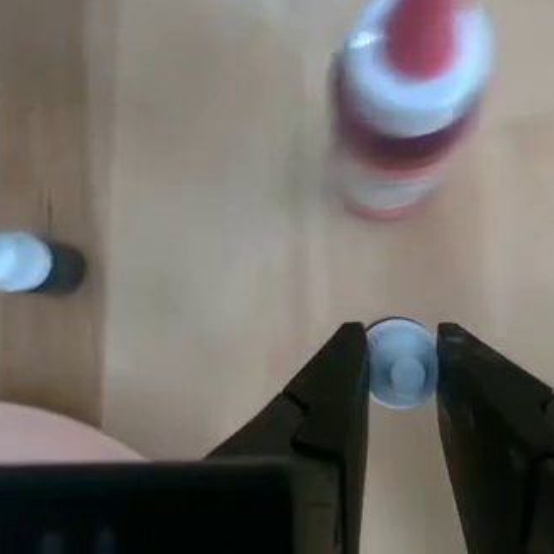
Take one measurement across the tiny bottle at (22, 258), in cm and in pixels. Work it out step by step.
True size: about 1.8 cm
Edges: (21, 292), (24, 233)
Size in pixels = sqrt((24 - 21)^2 + (292 - 233)^2) = 59 px
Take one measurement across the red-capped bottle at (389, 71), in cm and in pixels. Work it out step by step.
True size: about 3.1 cm
Edges: (344, 47), (473, 115)
Size in pixels = sqrt((473 - 344)^2 + (115 - 47)^2) = 146 px
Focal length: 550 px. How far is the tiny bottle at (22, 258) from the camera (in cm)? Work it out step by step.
Distance from the camera = focal length * true size / size in pixels = 550 * 1.8 / 59 = 16.8 cm
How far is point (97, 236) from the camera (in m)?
0.19
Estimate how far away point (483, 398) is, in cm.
7.4
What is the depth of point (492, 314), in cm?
19.4
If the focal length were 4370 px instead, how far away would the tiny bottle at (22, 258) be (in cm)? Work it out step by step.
Distance from the camera = focal length * true size / size in pixels = 4370 * 1.8 / 59 = 133.3 cm
